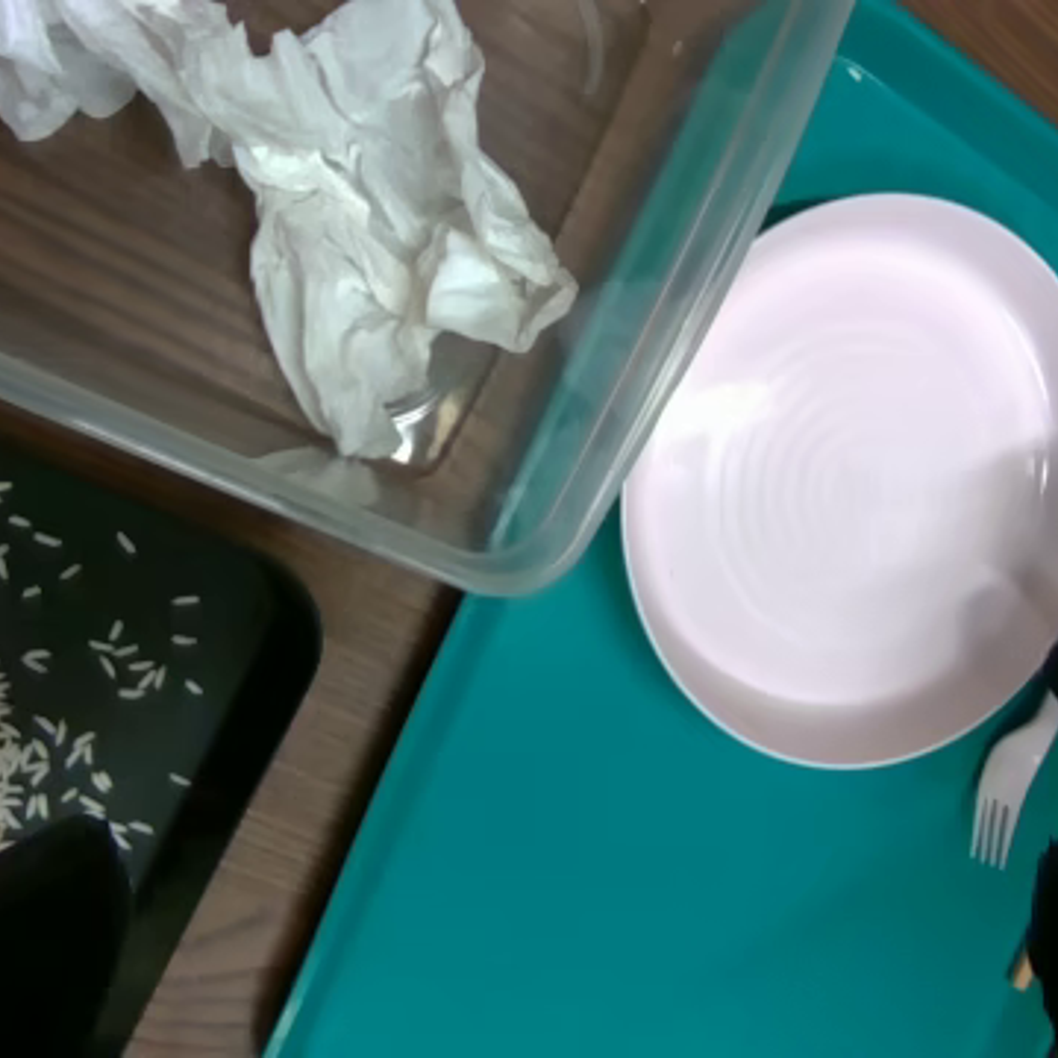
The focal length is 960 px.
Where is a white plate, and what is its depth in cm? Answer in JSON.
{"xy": [868, 486], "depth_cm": 32.7}
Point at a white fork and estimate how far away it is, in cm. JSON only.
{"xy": [1021, 750], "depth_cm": 36.3}
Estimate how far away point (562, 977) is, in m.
0.325
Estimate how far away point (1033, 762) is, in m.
0.364
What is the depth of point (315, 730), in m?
0.286
